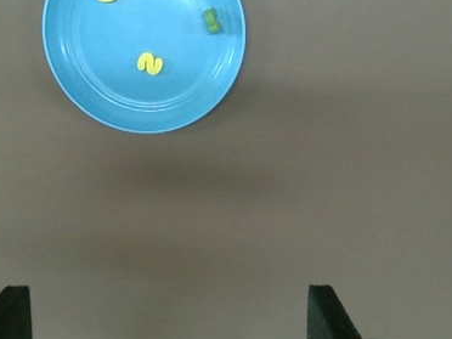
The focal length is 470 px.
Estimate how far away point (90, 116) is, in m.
0.479
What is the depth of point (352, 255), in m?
0.537
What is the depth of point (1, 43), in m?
0.486
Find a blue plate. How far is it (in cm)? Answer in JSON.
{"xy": [106, 39], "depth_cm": 47.7}
